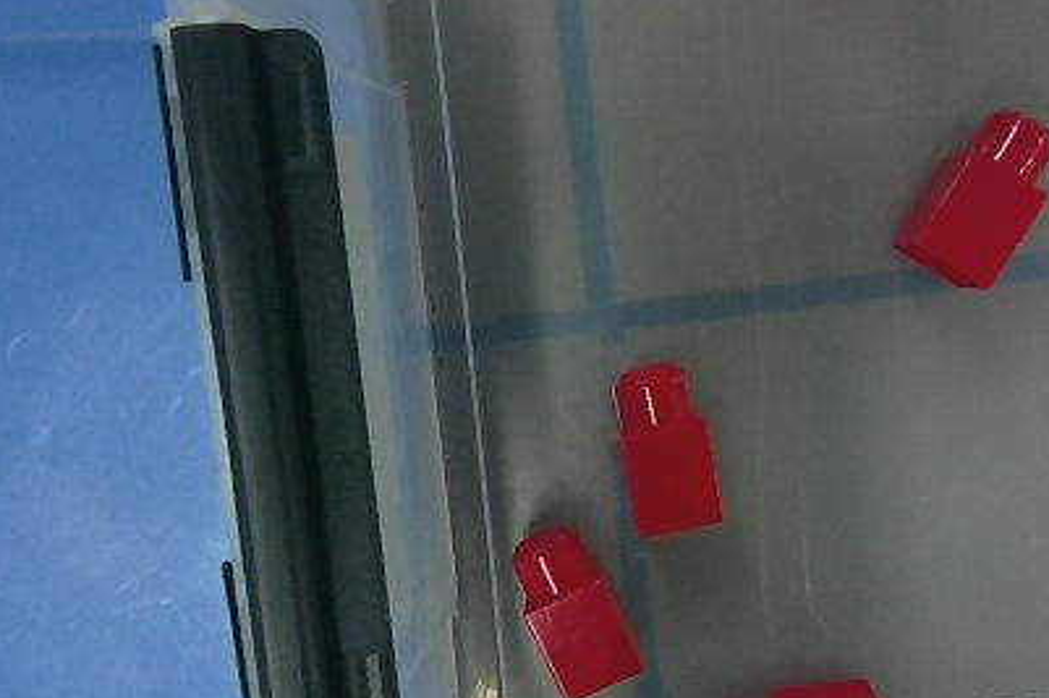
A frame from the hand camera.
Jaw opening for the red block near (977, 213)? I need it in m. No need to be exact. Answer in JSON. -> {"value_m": 0.04}
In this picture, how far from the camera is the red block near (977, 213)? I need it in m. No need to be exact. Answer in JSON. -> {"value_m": 0.40}
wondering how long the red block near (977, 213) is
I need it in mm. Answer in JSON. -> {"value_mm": 59}
